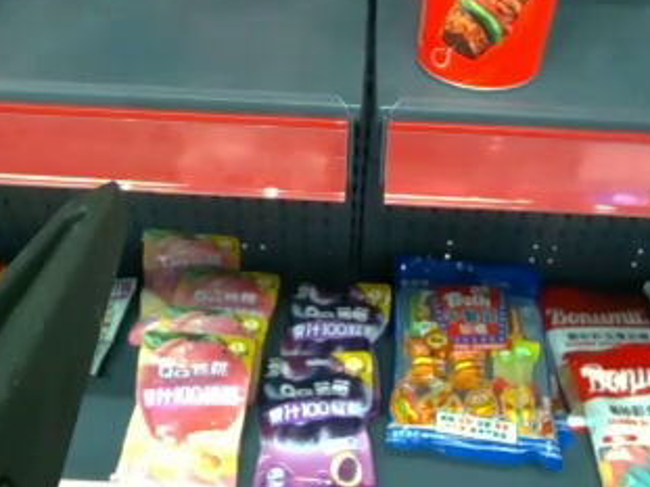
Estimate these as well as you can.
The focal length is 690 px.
[request] Is the candy packets at pixel [471, 366] nearer than 500 mm to the camera or not? (Y/N)
[reply] N.
[request] What distance separates pixel [40, 36] from the camera? I need it in mm.
[reply] 381
[request] Of the two, pixel [251, 274] and pixel [358, 166], which is closest to the camera?
[reply] pixel [358, 166]
[request] Which is at less depth: pixel [95, 462] or pixel [469, 53]?
[reply] pixel [469, 53]
[request] From this vantage point, how far off is pixel [42, 155]? I need it in mm.
[reply] 340
[request] What is the distance between the camera and pixel [331, 377]? I need it in mm.
[reply] 684
